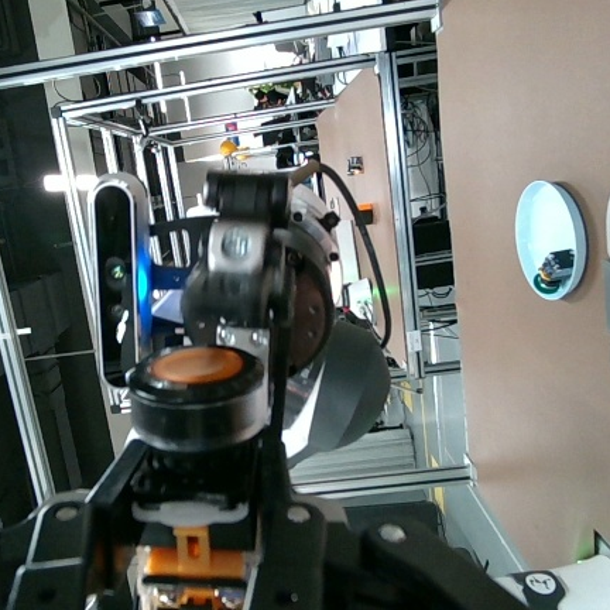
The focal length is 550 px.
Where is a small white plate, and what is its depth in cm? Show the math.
Position in the image: (548, 218)
Edges: (551, 182), (551, 300)
Size in pixels = 300 - 182 = 118 px
Real size ≈ 18.2 cm
Distance from the camera = focal length * real size / size in pixels = 550 * 18.2 / 118 = 84.8 cm
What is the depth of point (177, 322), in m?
0.30
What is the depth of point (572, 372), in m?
0.84
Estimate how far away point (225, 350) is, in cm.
15.2
